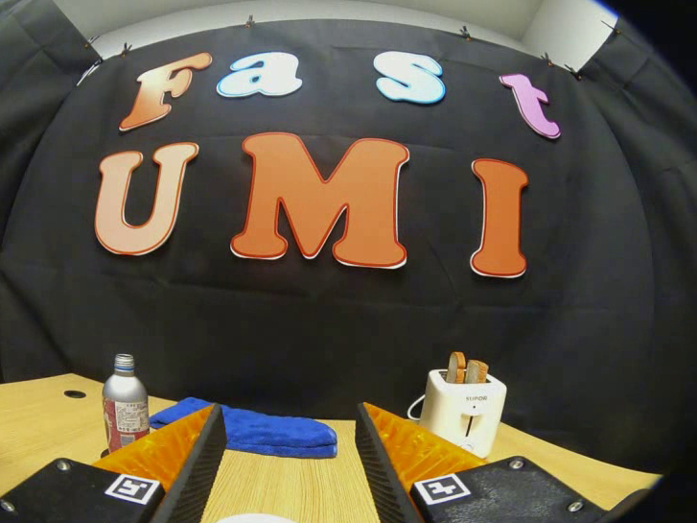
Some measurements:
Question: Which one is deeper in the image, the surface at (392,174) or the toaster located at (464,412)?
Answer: the surface at (392,174)

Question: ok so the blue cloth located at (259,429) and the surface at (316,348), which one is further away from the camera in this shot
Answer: The more distant is the surface at (316,348).

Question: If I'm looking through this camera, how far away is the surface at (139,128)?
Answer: Looks like 592 millimetres.

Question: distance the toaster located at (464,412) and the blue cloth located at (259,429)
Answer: About 353 millimetres, straight-line.

